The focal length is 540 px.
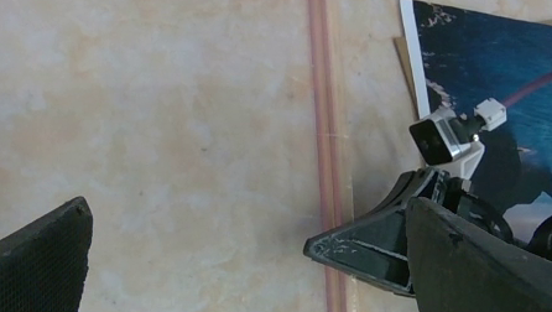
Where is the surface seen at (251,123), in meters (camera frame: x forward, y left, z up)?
(0.459, 0.021, 0.028)

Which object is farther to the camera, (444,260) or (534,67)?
(534,67)

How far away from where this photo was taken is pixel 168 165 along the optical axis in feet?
1.362

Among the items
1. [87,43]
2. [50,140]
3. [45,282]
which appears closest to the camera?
[45,282]

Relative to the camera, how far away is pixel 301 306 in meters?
0.446

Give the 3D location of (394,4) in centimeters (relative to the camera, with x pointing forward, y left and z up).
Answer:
(57.5, -12.6, 16.3)

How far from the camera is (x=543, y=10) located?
2.322 ft

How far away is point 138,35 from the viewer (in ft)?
1.394

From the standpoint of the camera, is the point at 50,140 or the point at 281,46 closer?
the point at 50,140

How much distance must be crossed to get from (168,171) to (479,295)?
335 millimetres

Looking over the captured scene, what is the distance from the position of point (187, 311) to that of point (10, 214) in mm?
144

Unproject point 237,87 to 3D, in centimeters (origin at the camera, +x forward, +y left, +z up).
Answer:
(45.9, 3.4, 5.9)

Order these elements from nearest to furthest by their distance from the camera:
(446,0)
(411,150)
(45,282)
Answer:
(45,282) → (411,150) → (446,0)

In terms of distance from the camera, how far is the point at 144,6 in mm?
433

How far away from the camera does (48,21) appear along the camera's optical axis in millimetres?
392

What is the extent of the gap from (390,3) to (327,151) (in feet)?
0.637

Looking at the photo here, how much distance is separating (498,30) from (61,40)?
0.499 m

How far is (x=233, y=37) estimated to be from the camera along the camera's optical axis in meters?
0.468

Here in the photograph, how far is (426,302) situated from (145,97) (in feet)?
1.075

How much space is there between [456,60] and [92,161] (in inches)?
16.08

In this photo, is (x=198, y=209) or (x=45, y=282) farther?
(x=198, y=209)

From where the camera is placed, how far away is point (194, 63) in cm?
44.4

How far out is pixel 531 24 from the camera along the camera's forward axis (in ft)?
2.227
